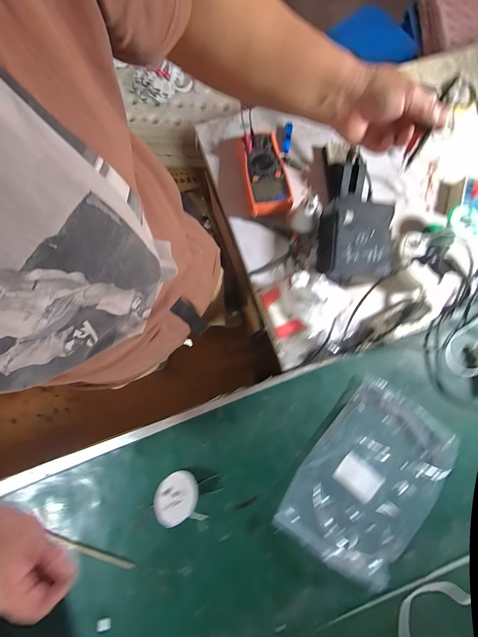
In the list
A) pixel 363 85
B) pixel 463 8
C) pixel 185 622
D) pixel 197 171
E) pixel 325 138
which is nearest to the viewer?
pixel 363 85

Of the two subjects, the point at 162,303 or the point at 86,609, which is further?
the point at 86,609

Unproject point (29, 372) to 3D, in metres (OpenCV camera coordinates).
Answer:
(-0.177, 0.045, 0.219)

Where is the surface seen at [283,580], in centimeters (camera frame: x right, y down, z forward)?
(7.9, 46.7, 46.1)

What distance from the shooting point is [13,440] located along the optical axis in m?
1.156

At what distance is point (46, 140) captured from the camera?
13.4 centimetres

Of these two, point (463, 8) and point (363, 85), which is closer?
point (363, 85)

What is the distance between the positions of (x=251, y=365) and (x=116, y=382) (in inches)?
35.99

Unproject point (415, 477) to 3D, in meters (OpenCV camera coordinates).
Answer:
(0.327, 0.294, 0.479)

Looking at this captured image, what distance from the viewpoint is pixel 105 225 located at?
0.178 m

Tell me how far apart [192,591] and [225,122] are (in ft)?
3.114

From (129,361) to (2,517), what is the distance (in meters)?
0.214

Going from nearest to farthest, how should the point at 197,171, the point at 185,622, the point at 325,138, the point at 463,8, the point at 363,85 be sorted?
the point at 363,85 → the point at 185,622 → the point at 325,138 → the point at 197,171 → the point at 463,8

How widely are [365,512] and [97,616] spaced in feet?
1.652

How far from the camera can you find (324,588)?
45.6 centimetres

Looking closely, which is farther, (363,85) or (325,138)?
(325,138)

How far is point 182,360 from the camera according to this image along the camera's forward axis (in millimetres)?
1286

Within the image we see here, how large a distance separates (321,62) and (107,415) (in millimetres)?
1382

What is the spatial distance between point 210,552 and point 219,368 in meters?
0.833

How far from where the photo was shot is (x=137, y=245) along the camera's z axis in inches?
8.49

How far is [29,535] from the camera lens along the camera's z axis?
0.292 meters

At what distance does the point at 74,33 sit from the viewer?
0.463 feet

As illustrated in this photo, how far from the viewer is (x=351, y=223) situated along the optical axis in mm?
470
